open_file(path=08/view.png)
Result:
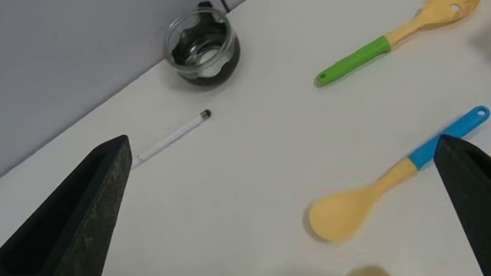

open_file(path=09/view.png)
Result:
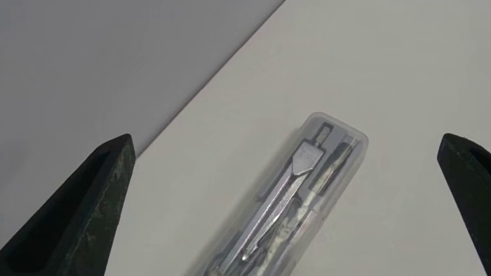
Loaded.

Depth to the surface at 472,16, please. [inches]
12.0 inches
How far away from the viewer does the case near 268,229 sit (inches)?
8.5 inches
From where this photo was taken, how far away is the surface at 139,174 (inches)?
9.9 inches
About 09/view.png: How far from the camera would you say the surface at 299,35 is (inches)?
12.1 inches
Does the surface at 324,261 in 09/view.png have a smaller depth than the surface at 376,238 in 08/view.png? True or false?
true
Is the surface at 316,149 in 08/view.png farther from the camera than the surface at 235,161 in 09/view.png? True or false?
true
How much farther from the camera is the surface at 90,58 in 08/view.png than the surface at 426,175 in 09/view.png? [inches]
9.2 inches
